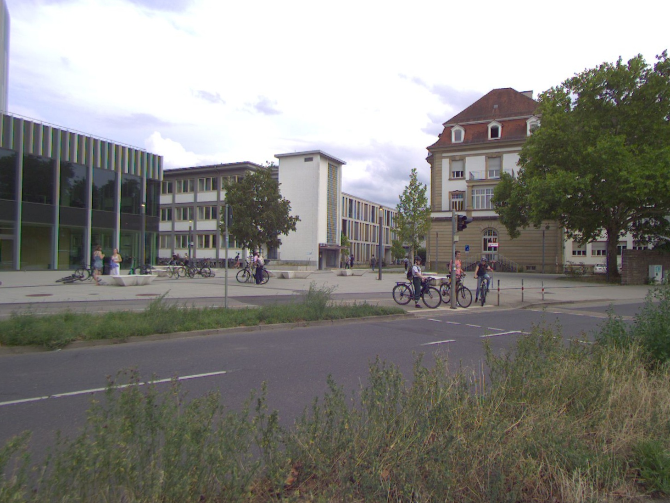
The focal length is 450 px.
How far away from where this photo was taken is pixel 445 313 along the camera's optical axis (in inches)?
510

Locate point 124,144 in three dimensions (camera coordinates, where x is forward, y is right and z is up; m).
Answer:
(38.43, -17.66, 8.56)

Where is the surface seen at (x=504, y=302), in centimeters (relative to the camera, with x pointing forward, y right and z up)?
(1643, 622, -180)

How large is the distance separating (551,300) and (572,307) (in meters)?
2.96

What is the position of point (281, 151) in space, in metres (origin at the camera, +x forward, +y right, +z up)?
(52.55, -6.13, 11.08)

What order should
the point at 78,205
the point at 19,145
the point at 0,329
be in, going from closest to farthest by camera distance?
the point at 0,329 → the point at 19,145 → the point at 78,205

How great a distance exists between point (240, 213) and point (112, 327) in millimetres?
13678

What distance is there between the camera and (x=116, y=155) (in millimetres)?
37901

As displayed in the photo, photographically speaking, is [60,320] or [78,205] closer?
[60,320]

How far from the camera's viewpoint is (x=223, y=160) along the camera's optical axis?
5091 cm

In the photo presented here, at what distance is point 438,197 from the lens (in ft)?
186

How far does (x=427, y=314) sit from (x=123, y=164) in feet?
111

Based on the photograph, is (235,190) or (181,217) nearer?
(235,190)

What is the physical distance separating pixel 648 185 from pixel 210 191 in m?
42.4

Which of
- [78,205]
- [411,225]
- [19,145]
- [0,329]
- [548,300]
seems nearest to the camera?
[0,329]

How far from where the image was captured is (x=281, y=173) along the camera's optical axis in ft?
174

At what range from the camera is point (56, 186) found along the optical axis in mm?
33420

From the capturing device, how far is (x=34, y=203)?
32384mm

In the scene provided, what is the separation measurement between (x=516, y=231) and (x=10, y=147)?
3962 centimetres

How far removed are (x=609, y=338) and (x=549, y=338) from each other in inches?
139

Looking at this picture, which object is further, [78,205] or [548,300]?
[78,205]

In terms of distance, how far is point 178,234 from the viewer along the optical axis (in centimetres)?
5477

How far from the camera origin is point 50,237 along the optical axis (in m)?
33.5
